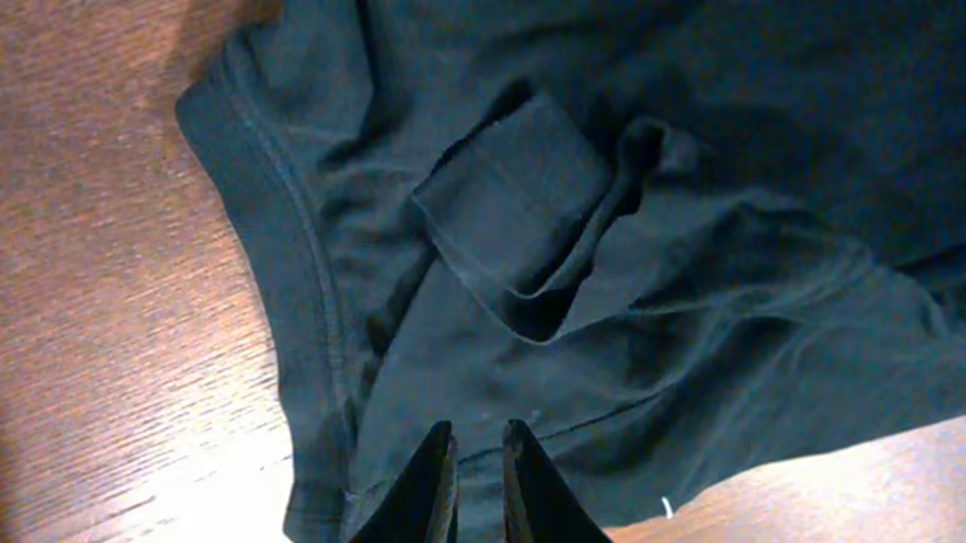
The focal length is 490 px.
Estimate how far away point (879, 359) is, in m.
0.197
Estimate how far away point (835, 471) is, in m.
0.226
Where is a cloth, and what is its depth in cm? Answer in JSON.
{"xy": [581, 202], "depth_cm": 15.2}
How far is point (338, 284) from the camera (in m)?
0.152
